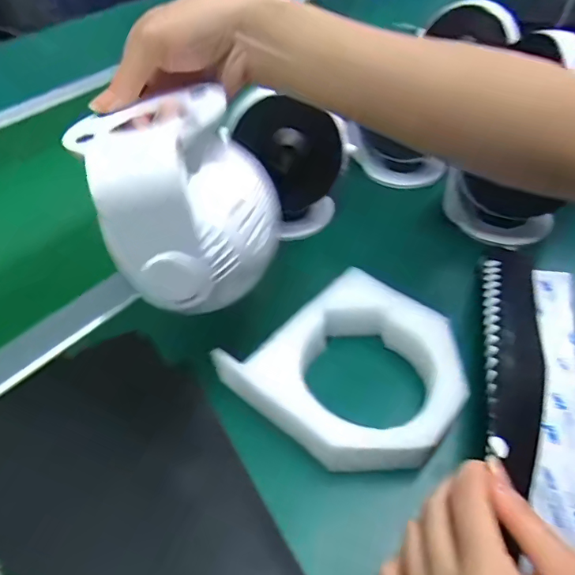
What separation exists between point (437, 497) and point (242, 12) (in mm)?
262

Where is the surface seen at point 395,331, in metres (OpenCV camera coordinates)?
(0.075, 0.031, 0.324)

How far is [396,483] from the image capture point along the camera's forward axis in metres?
0.279

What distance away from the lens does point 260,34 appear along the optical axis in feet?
0.831

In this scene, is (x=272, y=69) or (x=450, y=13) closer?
(x=272, y=69)

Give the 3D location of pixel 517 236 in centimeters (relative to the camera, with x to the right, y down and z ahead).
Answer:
(20.5, -4.5, 41.1)

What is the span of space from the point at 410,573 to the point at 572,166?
23.3cm

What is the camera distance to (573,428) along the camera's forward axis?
0.288m

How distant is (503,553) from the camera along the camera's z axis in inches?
7.14

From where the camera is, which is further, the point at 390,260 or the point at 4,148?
the point at 4,148

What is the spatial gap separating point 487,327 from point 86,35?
1.472m

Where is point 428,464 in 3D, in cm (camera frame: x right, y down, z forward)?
(8.5, 10.7, 28.0)

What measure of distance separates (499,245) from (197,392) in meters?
0.287

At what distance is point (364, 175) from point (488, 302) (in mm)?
219

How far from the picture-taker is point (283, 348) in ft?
1.003

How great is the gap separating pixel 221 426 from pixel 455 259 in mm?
266

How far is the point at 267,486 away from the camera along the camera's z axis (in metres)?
0.279

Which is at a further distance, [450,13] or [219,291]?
[450,13]

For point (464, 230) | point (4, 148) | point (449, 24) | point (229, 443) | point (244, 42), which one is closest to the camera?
point (244, 42)

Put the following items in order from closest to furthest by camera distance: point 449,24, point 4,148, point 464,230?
1. point 464,230
2. point 449,24
3. point 4,148

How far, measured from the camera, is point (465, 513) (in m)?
0.196

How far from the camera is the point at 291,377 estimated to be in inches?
11.42

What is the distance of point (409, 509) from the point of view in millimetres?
270
